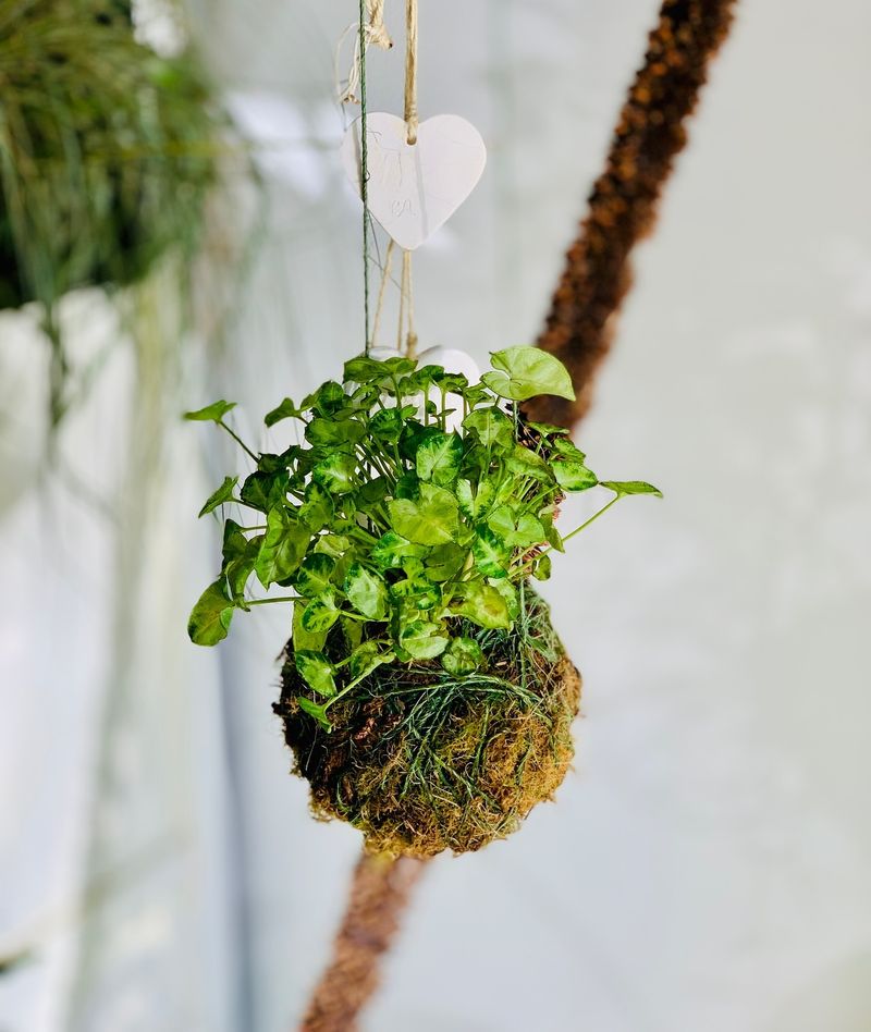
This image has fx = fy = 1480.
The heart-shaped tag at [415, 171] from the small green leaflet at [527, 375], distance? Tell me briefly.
Roughly 4.4 in in a straight line.
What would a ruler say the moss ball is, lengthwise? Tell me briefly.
About 4.5 in, I think.
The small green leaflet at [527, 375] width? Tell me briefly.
Something like 0.8 in.
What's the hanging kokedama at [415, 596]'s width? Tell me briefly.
Best guess: 7.3 in.
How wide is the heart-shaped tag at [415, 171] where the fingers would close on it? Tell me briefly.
2.2 in wide.
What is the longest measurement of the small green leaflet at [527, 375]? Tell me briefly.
Maybe 1.3 in.
